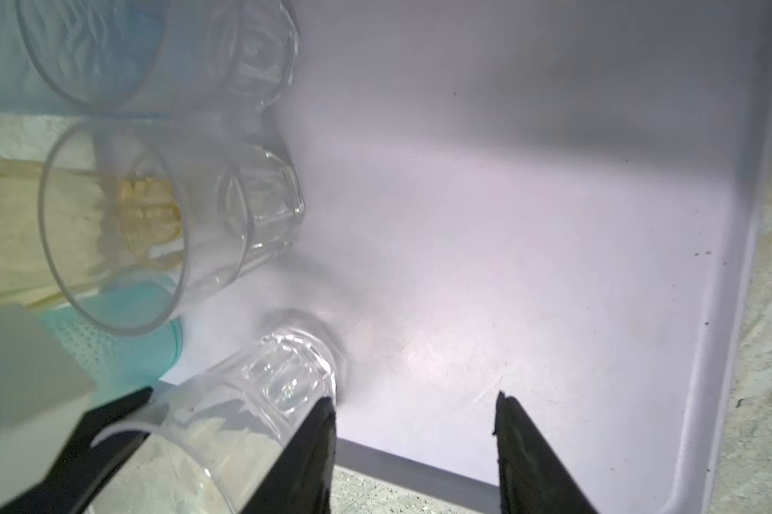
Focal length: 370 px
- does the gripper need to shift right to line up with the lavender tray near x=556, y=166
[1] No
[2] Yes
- 2
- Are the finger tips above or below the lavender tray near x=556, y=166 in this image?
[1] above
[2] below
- 2
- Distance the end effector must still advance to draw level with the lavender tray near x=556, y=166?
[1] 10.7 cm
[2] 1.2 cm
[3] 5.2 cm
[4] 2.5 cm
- 1
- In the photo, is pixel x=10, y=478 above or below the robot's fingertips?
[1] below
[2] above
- 1
